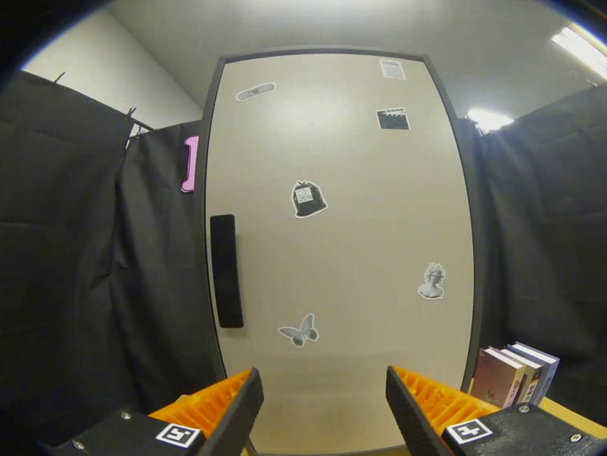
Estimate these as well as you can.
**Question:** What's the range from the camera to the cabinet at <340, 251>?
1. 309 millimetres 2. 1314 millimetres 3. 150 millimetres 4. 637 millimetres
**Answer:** 1

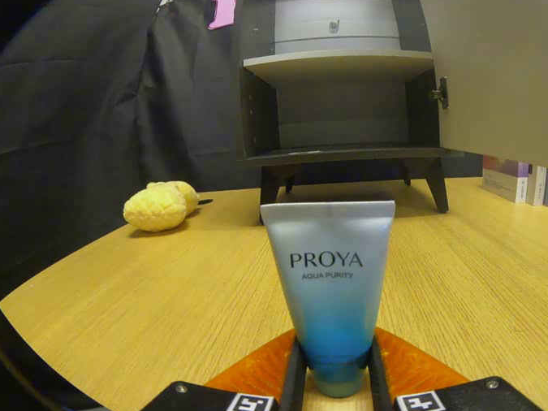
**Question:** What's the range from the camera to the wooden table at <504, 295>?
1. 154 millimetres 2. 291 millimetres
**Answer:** 1

